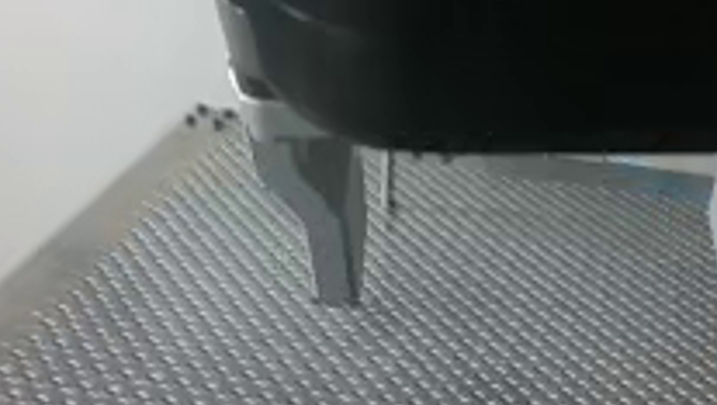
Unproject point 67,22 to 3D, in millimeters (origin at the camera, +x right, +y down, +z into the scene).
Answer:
(-443, -275, 1686)

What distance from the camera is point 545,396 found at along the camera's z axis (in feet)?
2.363

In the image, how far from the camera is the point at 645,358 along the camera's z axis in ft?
2.497

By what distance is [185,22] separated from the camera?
1.630 metres

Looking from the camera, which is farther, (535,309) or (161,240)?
(161,240)

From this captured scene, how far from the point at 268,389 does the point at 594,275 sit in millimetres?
298

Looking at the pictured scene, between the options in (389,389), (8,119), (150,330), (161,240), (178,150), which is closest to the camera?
(389,389)

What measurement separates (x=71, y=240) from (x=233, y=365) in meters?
0.227

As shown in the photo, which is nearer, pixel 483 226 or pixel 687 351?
pixel 687 351

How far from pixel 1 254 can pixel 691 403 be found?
1511 millimetres

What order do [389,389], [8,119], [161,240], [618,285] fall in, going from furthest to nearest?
1. [8,119]
2. [161,240]
3. [618,285]
4. [389,389]

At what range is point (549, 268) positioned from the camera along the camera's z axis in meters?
0.872

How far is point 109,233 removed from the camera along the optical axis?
91.3 cm

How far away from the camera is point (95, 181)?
1.819 m

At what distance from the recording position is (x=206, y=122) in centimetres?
111.9

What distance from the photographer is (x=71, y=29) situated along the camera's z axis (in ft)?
5.546

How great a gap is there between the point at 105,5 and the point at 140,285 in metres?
0.911

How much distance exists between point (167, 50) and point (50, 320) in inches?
36.21

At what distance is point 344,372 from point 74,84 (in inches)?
44.29

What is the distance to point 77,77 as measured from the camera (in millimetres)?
1730

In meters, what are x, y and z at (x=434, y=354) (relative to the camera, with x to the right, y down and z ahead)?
(0.055, 0.112, 0.764)

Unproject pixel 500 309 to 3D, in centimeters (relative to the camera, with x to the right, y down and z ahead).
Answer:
(11.1, 8.4, 81.6)
